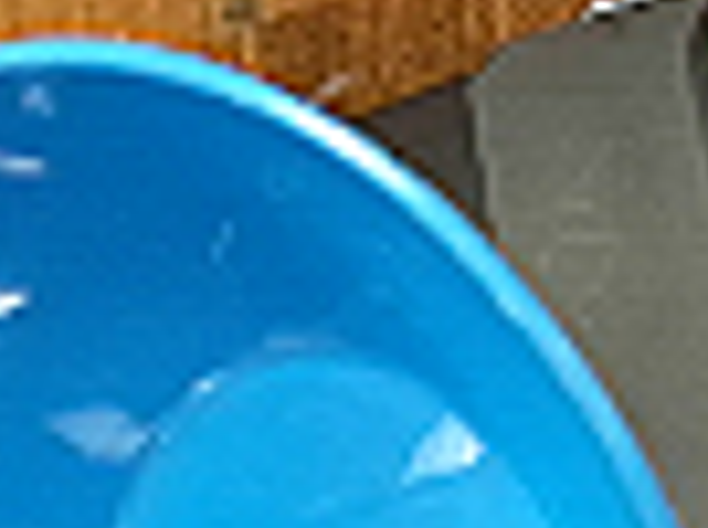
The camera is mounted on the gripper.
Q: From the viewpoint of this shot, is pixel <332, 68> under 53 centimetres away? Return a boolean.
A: false
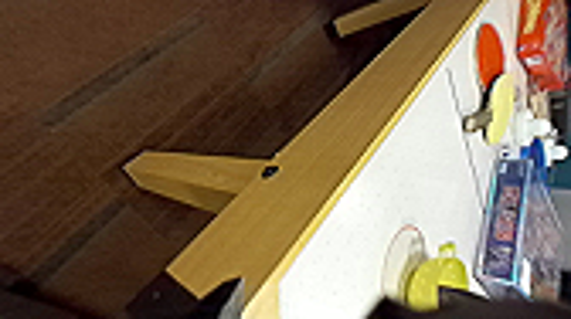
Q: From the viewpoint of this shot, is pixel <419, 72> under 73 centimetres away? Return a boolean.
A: true
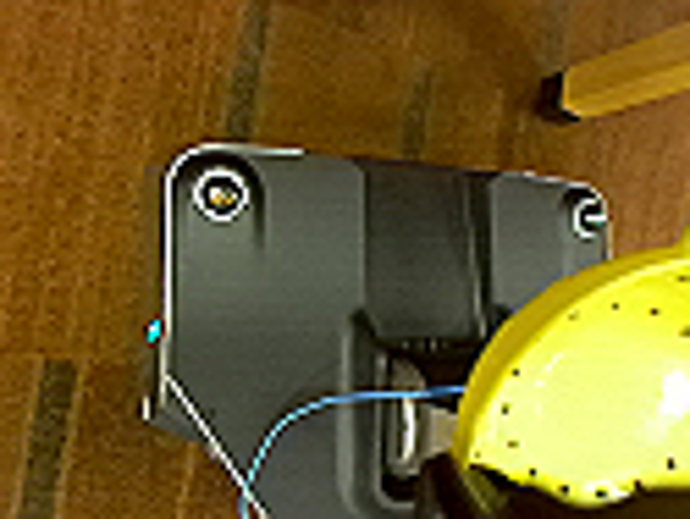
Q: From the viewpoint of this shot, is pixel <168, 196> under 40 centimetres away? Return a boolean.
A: false
